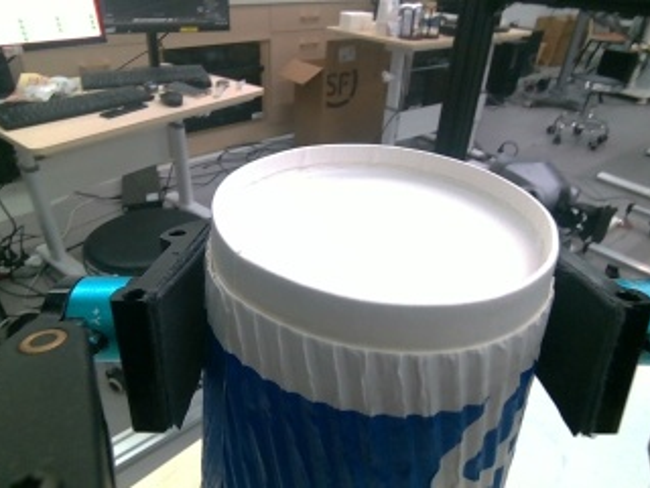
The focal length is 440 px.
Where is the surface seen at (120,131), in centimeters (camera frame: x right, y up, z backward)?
(-55.5, 30.7, -118.6)

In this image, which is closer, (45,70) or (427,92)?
(45,70)

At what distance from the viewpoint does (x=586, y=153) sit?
2.888 metres

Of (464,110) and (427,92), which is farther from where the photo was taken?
(427,92)

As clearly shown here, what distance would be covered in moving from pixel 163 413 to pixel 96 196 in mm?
2368

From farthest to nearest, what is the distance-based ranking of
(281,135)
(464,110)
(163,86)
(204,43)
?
(281,135) > (204,43) > (163,86) > (464,110)

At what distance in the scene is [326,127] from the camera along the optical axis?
2.538 m

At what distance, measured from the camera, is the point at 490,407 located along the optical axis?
0.229 ft

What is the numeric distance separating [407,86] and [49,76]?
1552mm

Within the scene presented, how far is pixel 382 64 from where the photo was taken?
8.289ft

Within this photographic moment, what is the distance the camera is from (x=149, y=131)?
173.9 centimetres

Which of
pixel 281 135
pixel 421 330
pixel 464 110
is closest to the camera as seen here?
pixel 421 330

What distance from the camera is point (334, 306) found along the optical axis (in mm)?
61

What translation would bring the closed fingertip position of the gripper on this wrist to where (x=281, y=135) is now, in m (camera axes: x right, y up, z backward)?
(-0.302, 0.735, -2.836)

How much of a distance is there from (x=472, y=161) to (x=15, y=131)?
7.304 ft

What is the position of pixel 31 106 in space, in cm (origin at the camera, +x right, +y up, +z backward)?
(-83.2, 38.9, -122.8)

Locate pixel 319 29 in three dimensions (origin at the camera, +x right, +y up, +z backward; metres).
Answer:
(-0.033, 1.354, -2.774)

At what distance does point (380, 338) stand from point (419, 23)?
2.319 meters

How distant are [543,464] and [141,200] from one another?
201.5 centimetres

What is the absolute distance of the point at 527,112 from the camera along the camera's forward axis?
3.578 metres

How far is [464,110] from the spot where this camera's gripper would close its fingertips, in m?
1.345

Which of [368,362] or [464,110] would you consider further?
[464,110]

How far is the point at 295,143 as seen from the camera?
2791 millimetres

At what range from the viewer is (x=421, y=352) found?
0.205 ft

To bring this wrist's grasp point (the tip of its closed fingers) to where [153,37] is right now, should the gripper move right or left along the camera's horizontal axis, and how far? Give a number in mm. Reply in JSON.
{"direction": "left", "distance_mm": 636}

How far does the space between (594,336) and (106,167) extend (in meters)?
1.822

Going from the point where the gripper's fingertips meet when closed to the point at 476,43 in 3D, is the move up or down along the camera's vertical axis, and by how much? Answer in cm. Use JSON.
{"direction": "up", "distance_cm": 56.3}
